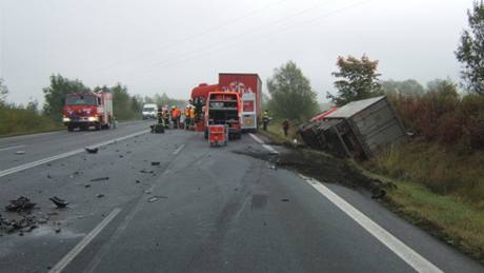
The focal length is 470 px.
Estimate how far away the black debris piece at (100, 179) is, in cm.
972.7
